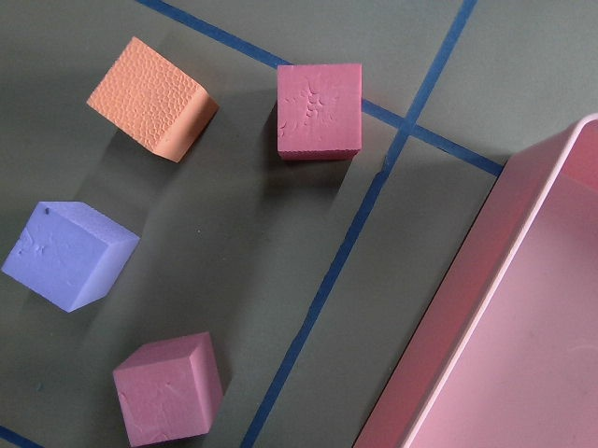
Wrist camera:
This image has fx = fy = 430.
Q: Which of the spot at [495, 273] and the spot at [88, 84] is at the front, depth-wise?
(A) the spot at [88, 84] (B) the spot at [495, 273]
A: (B) the spot at [495, 273]
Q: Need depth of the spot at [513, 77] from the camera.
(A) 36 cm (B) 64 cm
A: (A) 36 cm
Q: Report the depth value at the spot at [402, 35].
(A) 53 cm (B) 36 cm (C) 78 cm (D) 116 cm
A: (B) 36 cm
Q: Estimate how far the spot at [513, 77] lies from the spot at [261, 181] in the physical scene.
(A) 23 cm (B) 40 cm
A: (A) 23 cm
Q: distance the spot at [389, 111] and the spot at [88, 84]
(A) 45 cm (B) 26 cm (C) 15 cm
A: (B) 26 cm
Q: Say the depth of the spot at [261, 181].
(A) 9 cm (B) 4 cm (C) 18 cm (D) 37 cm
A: (D) 37 cm
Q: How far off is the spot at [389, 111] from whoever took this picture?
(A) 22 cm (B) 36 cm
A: (B) 36 cm
